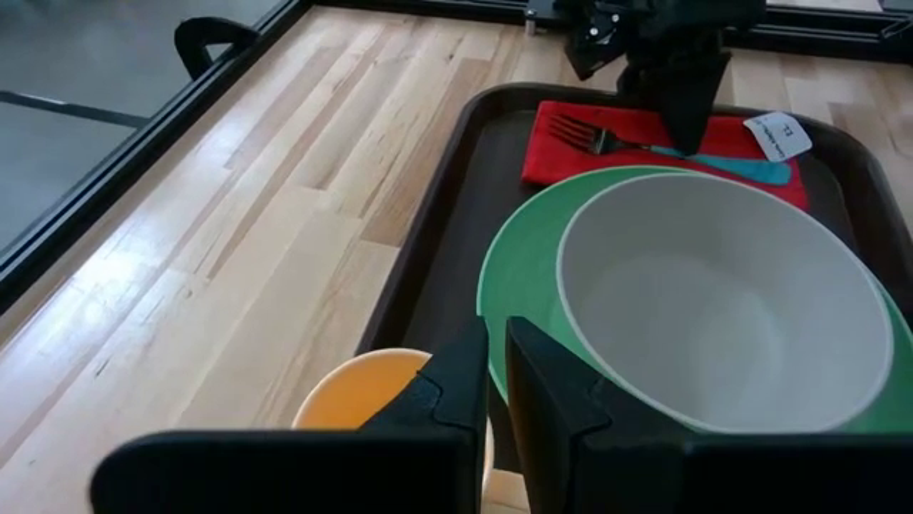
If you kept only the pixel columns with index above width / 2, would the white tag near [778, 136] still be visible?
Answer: yes
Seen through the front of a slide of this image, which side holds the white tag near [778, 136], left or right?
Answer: right
